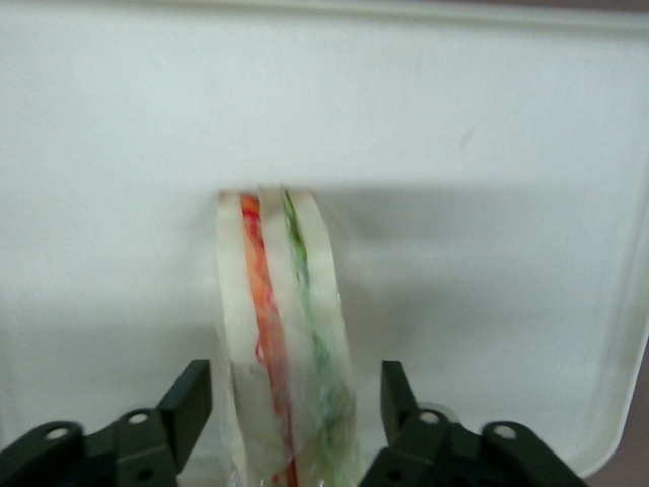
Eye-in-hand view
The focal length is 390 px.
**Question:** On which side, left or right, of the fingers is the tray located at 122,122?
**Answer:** left

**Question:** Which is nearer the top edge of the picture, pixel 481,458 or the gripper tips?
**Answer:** the gripper tips

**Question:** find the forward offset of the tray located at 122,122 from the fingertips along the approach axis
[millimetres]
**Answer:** 39 millimetres

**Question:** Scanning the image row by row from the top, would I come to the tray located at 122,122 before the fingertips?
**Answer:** yes

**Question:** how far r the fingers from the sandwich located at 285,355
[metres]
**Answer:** 0.017 metres

